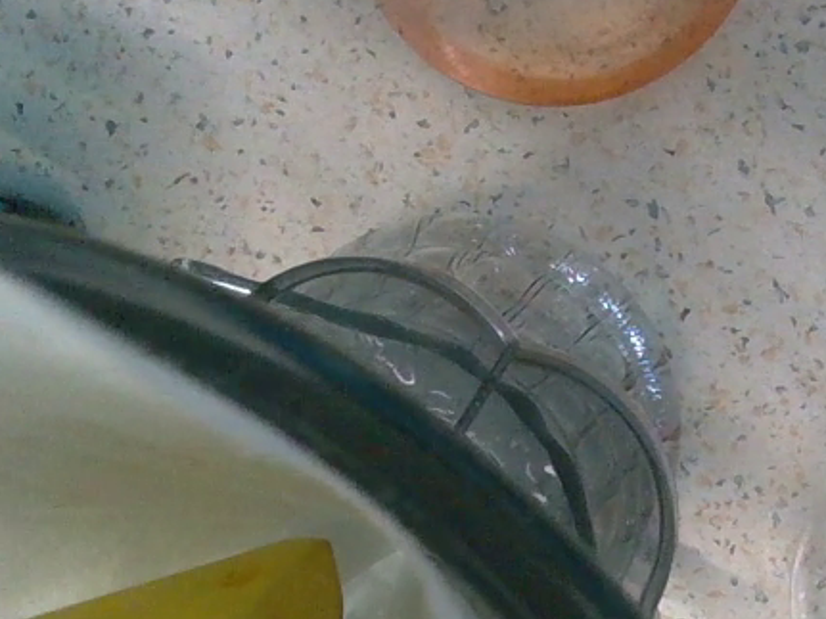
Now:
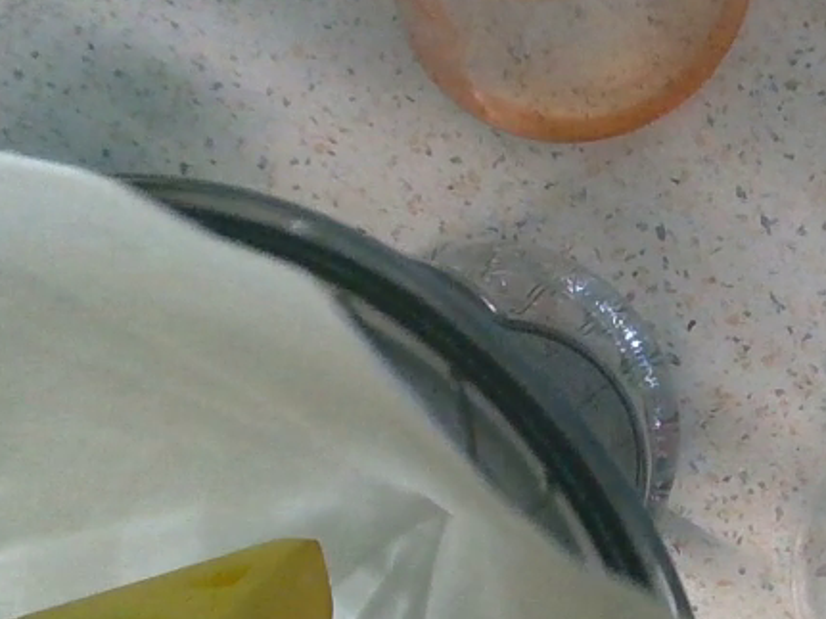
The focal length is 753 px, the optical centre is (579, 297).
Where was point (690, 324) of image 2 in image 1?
[684, 313]
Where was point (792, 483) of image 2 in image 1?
[792, 489]
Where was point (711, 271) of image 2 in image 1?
[709, 254]
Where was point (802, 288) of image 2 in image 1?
[808, 275]
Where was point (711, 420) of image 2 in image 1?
[705, 419]
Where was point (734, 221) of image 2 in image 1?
[736, 198]
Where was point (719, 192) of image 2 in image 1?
[719, 166]
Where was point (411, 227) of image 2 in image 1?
[372, 198]
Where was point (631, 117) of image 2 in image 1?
[622, 79]
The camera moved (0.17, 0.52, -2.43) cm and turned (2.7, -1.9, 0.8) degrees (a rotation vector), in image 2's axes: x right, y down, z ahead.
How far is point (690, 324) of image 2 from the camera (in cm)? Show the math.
In image 1: (684, 313)
Lens distortion: small
With the camera's turn undone = (684, 313) rotated by (-2.7, 1.9, -0.8) degrees = (710, 347)
Disparity in y = 347 - 324 = 23 px
Pixels from centre = 347 - 297 = 50 px
Depth = (focal length * move down - pixels from centre * move ahead) / disparity = (753 * 0.52 - 50 * (-2.43)) / 23 = (391.56 - (-121.5)) / 23 = 513.06 / 23 = 22.3 cm
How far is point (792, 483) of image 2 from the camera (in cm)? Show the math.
In image 1: (792, 489)
Lens distortion: small
With the camera's turn undone = (792, 489) rotated by (-2.7, 1.9, -0.8) degrees = (825, 526)
Disparity in y = 526 - 483 = 43 px
Pixels from centre = 526 - 297 = 229 px
Depth = (focal length * move down - pixels from centre * move ahead) / disparity = (753 * 0.52 - 229 * (-2.43)) / 43 = (391.56 - (-556.47)) / 43 = 948.03 / 43 = 22.0 cm
